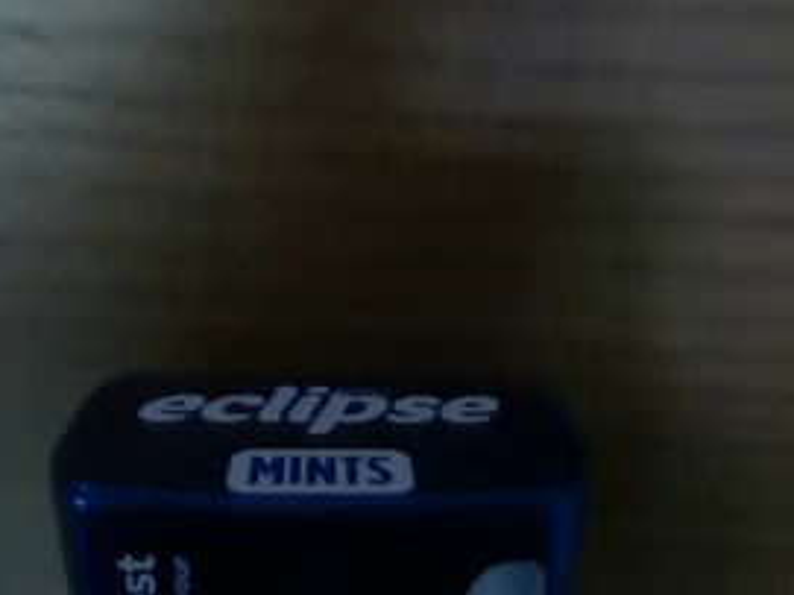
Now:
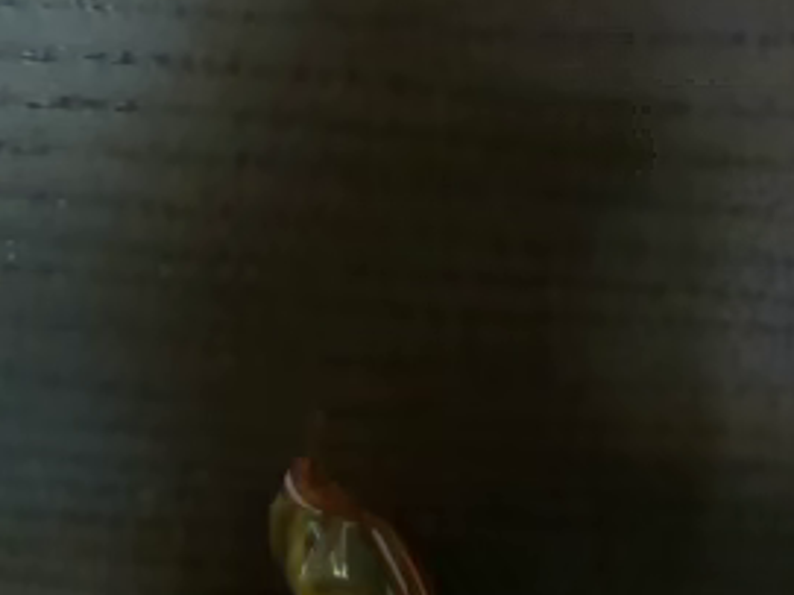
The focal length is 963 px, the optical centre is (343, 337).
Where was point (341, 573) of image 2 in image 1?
moved
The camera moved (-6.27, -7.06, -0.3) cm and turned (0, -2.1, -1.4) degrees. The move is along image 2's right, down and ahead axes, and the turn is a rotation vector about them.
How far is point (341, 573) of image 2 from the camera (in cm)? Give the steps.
Match in image 1: it moved, so can't triangulate
Depth ≈ 7.8 cm
